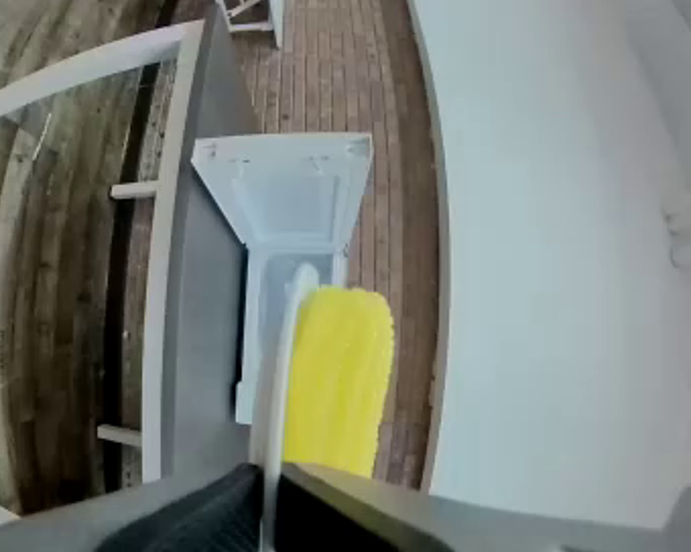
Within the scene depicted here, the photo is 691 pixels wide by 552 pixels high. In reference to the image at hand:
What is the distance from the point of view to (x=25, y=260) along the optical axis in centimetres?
64.6

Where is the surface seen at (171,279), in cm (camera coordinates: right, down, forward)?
(-23.4, -0.1, 37.4)

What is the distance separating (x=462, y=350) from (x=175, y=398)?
1011 mm

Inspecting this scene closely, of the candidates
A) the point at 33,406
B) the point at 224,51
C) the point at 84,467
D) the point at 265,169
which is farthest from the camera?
the point at 84,467

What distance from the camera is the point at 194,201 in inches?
16.47

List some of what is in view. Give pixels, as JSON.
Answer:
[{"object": "corn", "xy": [342, 386]}, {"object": "plate", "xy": [277, 366]}]

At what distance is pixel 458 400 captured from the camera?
1077 mm

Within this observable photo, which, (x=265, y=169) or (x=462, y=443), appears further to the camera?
(x=462, y=443)

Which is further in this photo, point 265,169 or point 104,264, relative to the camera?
point 104,264

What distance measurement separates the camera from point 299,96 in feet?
4.48

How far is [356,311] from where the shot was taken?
146 millimetres

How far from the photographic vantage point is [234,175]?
0.41 meters

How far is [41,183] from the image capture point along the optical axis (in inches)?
28.01

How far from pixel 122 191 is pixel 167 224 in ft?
3.48

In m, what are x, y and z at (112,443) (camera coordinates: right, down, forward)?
(-0.977, 0.715, 0.942)

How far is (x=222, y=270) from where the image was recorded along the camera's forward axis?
0.56 metres

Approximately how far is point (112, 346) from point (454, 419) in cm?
141.9

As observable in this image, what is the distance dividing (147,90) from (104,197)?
659mm
